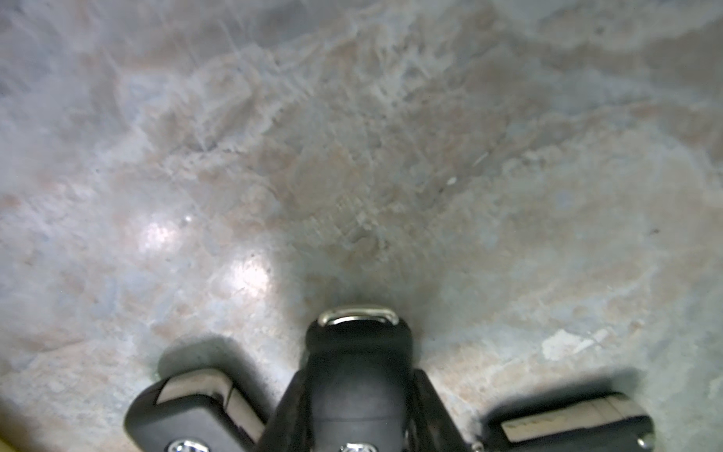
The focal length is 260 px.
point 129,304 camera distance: 8.1 cm
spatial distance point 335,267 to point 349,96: 4.5 cm
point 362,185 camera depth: 7.3 cm
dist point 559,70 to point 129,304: 13.6 cm
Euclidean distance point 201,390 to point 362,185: 7.8 cm
